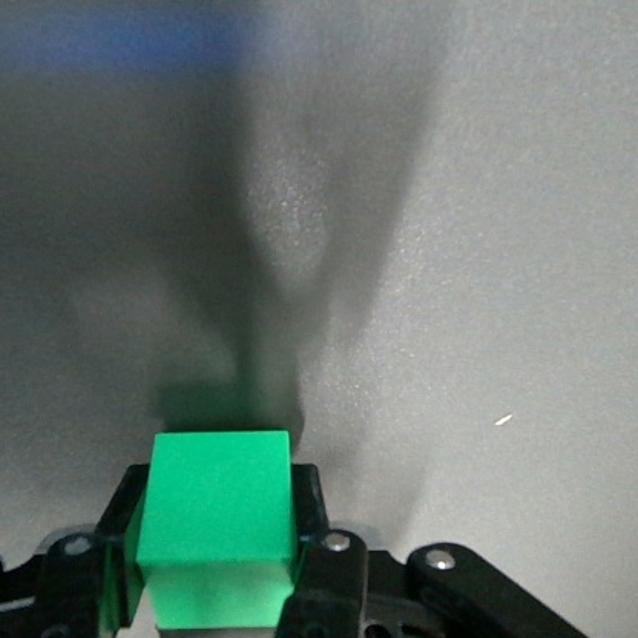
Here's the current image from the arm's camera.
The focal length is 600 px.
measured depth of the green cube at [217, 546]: 12 cm.
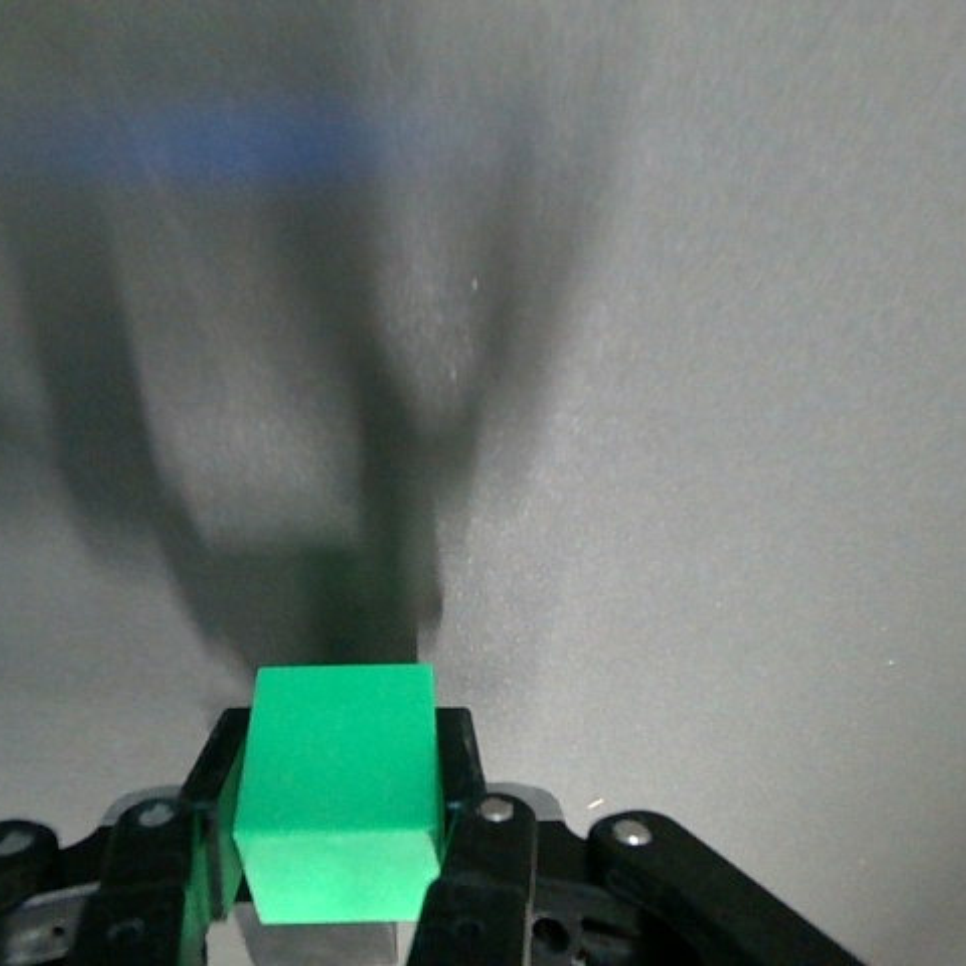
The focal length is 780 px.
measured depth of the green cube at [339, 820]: 13 cm.
